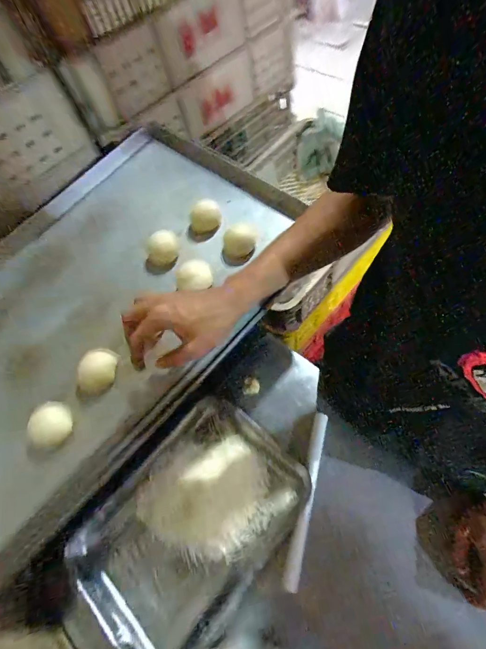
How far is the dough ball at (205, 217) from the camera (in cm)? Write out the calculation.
Endpoints: (204, 199), (204, 234)
Physical size ≈ 6.2 cm
Size in pixels = 234 - 199 = 35 px
Focal length ≈ 330 px
Depth = focal length * physical size / size in pixels = 330 * 6.2 / 35 = 58.5 cm
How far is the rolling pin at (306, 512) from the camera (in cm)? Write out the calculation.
Endpoints: (320, 412), (288, 593)
Physical size ≈ 28.9 cm
Size in pixels = sqrt((320 - 288)^2 + (593 - 412)^2) = 184 px
Depth = focal length * physical size / size in pixels = 330 * 28.9 / 184 = 51.8 cm
